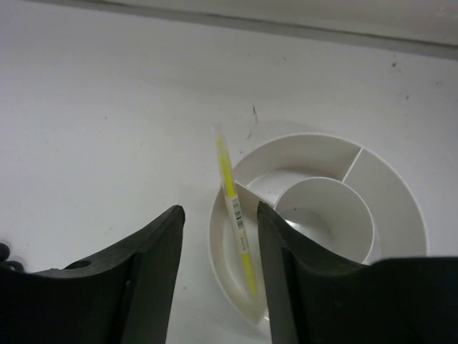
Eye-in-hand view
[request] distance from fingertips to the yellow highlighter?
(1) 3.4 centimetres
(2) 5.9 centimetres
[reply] 2
